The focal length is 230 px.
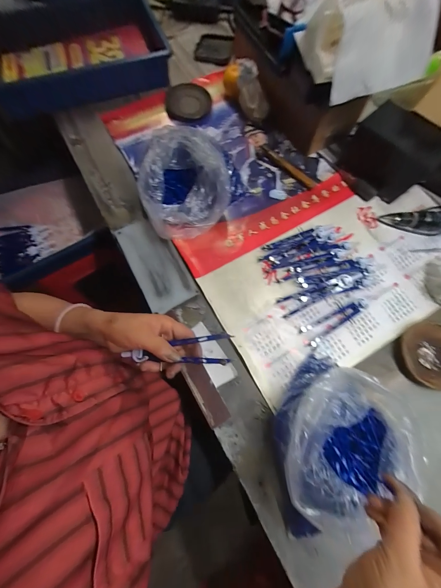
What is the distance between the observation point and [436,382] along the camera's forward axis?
15.13 inches

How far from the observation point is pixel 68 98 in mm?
543

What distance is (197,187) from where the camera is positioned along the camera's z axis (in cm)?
47.0

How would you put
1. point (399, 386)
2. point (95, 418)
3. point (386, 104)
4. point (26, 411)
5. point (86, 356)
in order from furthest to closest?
point (386, 104), point (399, 386), point (86, 356), point (95, 418), point (26, 411)

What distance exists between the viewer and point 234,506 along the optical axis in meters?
0.82

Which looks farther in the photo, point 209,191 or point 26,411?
point 209,191

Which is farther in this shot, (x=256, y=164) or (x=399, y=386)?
(x=256, y=164)

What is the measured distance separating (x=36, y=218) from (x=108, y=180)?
38.5 cm

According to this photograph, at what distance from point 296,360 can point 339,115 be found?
479 millimetres

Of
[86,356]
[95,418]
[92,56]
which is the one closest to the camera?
[95,418]

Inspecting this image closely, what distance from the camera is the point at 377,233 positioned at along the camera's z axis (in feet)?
1.58

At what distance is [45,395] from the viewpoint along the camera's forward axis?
0.731ft

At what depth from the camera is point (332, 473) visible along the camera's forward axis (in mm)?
309

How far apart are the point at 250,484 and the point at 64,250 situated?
63.5cm

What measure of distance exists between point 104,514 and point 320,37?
65.2cm

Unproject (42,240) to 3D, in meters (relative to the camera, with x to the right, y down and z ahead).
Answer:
(-0.493, -0.147, 0.638)

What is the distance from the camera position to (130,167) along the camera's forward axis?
51.8cm

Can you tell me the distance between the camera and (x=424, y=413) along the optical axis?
380 mm

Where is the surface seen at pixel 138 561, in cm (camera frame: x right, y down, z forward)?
(-7.8, 25.5, 22.0)

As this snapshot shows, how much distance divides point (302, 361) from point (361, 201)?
0.37 meters

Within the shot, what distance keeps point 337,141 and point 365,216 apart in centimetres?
19.3

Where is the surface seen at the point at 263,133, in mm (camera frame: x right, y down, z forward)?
(105, -393, 567)

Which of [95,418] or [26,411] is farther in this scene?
[95,418]
